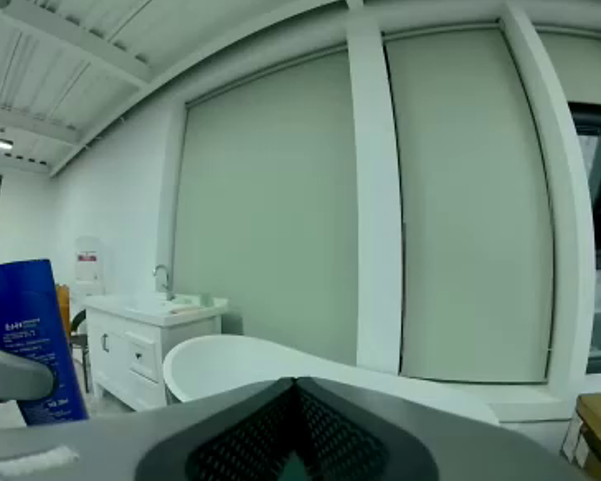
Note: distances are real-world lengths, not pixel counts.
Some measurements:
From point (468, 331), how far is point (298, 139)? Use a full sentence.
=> A straight line from point (468, 331) to point (298, 139) would be 140 centimetres long.
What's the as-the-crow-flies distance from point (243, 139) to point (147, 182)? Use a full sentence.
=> The segment joining point (243, 139) and point (147, 182) has a length of 89 centimetres.
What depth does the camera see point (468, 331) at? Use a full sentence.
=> From the viewpoint of this photo, point (468, 331) is 102 centimetres away.
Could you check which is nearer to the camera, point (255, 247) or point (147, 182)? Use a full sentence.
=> Of point (255, 247) and point (147, 182), the shallower in depth is point (255, 247).
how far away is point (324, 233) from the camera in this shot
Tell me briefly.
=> The distance between the lens and point (324, 233) is 134 centimetres.
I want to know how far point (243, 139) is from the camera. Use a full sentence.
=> From the viewpoint of this photo, point (243, 139) is 165 centimetres away.
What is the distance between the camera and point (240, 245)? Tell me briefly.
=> The distance between the lens and point (240, 245) is 156 centimetres.
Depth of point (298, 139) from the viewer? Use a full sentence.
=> From where the picture was taken, point (298, 139) is about 147 centimetres away.
